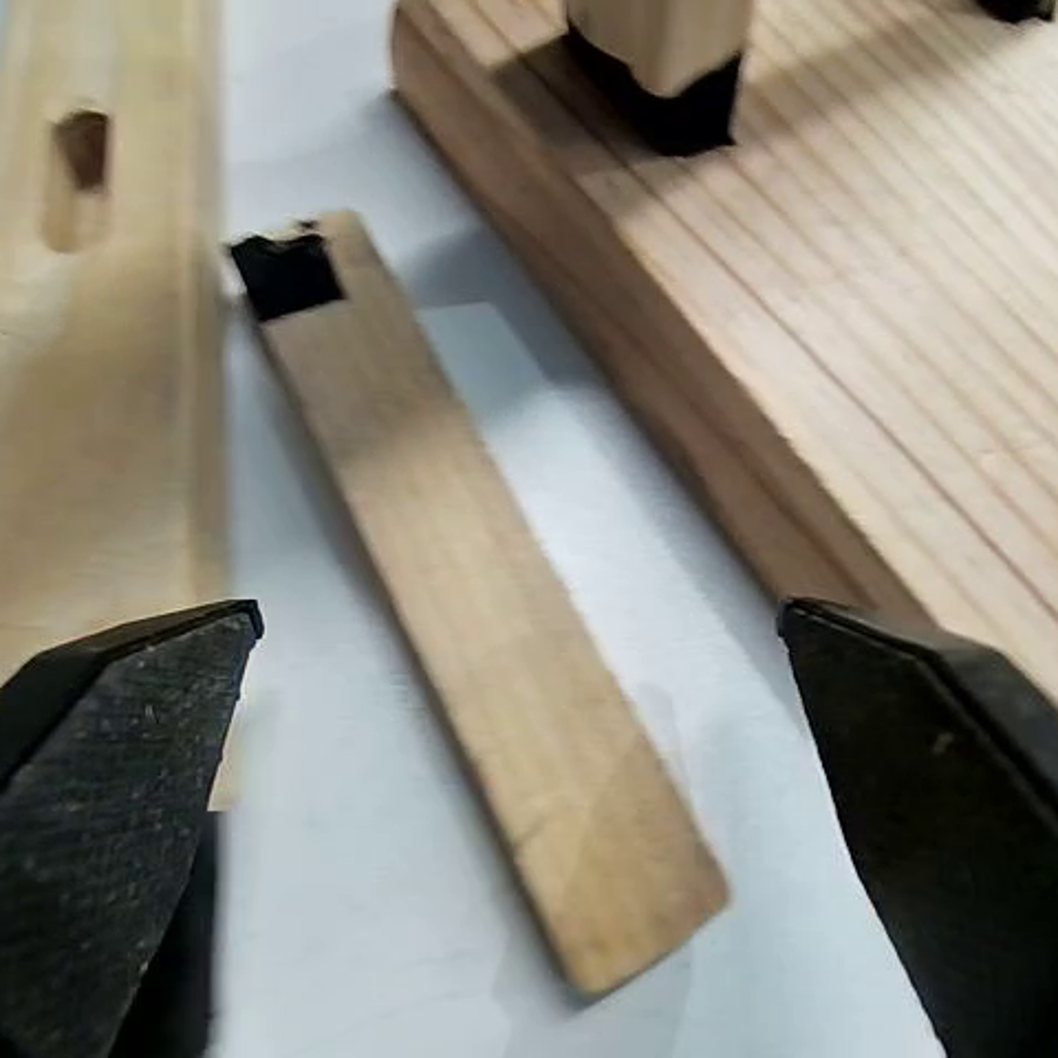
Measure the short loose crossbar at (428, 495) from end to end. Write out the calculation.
True size ~ 14.4 cm
Opposite edges: (293, 225), (661, 960)
Size in pixels = sqrt((661 - 293)**2 + (960 - 225)**2) = 822 px
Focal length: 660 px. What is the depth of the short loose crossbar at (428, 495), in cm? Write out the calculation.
Depth = focal length * true size / size in pixels = 660 * 14.4 / 822 = 11.6 cm
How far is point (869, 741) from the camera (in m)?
0.074
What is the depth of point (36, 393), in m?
0.111
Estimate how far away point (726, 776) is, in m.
0.111
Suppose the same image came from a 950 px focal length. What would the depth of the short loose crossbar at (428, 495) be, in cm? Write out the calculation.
Depth = focal length * true size / size in pixels = 950 * 14.4 / 822 = 16.6 cm
